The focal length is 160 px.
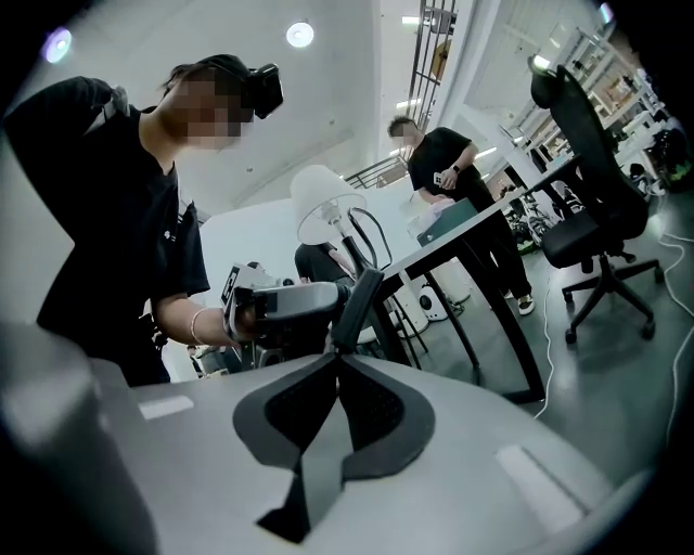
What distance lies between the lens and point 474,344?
909 millimetres

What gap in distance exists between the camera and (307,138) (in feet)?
14.722

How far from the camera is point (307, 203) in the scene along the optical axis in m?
0.368

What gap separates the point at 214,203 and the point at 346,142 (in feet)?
17.568

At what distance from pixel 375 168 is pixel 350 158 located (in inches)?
97.65

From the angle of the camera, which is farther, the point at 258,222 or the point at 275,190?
the point at 275,190

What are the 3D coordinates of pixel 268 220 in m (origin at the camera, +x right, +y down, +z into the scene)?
(-1.297, -0.923, 2.663)

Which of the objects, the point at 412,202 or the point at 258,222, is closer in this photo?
the point at 258,222

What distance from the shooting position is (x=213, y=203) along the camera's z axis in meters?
4.738

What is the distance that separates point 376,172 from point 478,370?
5076 mm

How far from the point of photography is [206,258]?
98.53 inches

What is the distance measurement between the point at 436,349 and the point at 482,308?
2.132 ft

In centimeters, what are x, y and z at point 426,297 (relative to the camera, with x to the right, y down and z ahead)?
(97.9, 28.4, 177.4)

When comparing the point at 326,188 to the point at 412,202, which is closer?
the point at 326,188

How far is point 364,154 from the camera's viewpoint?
5.836 meters

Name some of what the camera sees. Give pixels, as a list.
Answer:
- phone (437, 179)
- black office chair (591, 213)

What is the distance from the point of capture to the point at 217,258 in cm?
250.9

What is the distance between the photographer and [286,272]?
245.1 cm
